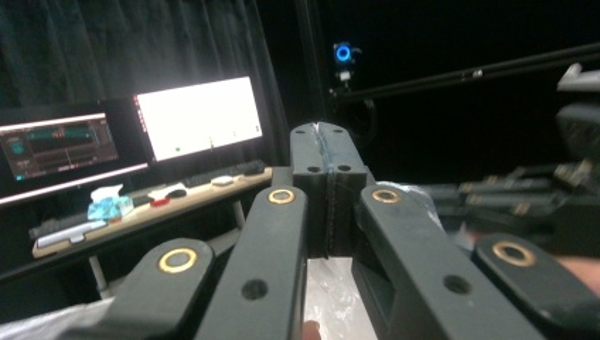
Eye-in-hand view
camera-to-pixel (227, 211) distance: 1.9 metres
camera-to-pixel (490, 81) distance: 1.0 metres
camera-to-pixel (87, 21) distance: 1.6 metres
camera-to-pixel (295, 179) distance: 0.1 metres
